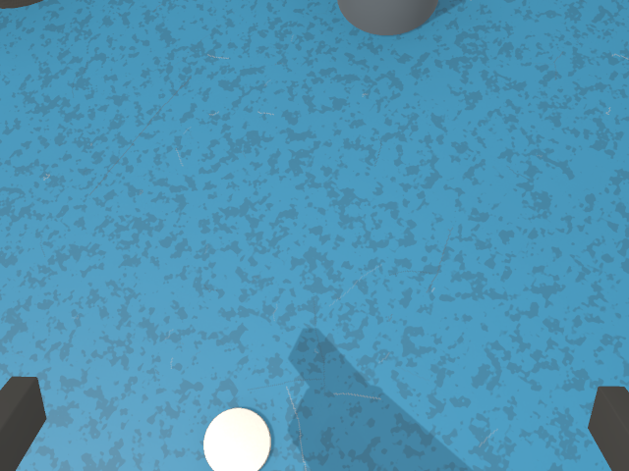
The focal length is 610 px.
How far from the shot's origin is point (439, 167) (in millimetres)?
222

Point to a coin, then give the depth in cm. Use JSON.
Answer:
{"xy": [237, 441], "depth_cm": 19.4}

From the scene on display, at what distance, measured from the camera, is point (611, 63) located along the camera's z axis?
23.1 centimetres

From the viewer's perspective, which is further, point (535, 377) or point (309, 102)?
point (309, 102)

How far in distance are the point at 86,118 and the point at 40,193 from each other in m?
0.035

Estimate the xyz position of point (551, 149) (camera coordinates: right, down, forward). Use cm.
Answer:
(8.6, -3.1, 22.1)

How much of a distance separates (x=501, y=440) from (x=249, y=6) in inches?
7.54

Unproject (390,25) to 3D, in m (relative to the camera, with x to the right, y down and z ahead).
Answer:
(0.029, -0.081, 0.236)

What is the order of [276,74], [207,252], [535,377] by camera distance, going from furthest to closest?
1. [276,74]
2. [207,252]
3. [535,377]

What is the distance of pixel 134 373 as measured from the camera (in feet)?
0.676

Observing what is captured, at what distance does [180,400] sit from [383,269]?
0.081 metres

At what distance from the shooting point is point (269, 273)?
0.214m

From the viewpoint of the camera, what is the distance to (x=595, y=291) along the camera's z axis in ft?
0.665

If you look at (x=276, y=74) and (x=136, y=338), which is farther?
(x=276, y=74)

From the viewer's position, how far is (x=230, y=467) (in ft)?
0.628

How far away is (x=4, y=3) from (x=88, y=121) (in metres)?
0.072

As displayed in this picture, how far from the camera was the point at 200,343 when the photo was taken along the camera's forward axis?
20.8 cm

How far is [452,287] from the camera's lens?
20.7 centimetres
